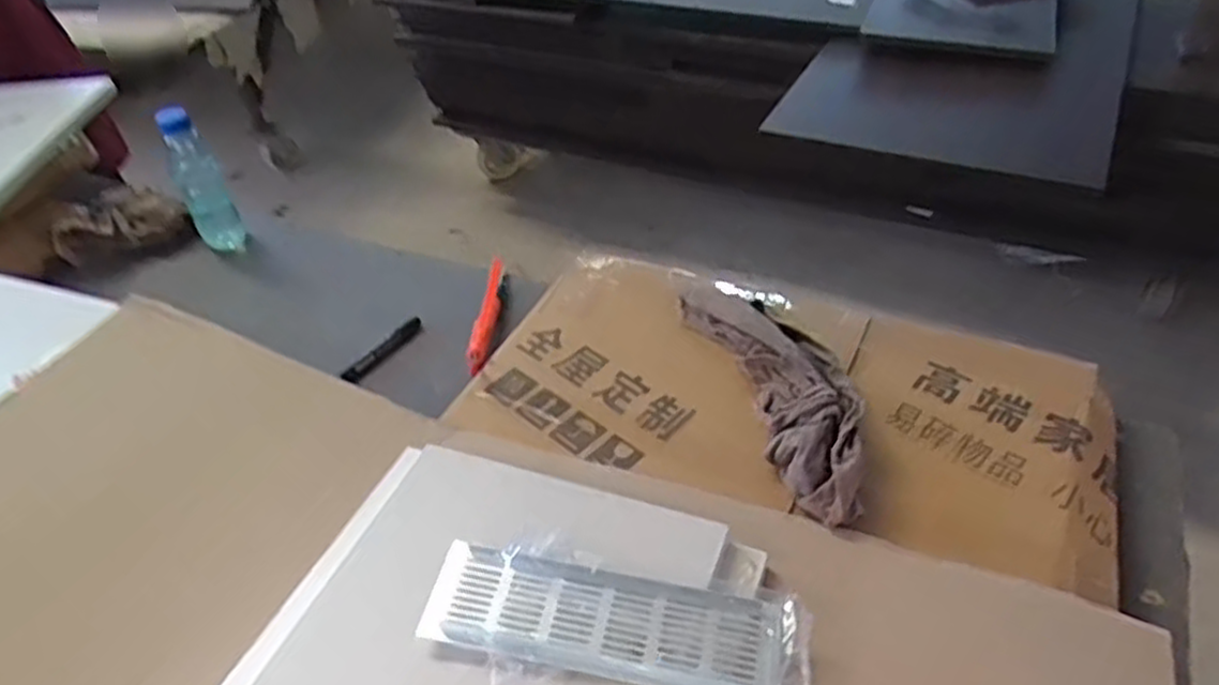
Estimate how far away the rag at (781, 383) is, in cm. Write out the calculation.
Edge pixels: (702, 282), (847, 525)
True size ≈ 26.6 cm
Size in pixels = √((847 − 702)² + (525 − 282)²) = 283 px
Focal length ≈ 830 px
Distance from the camera = focal length × true size / size in pixels = 830 × 26.6 / 283 = 78.0 cm
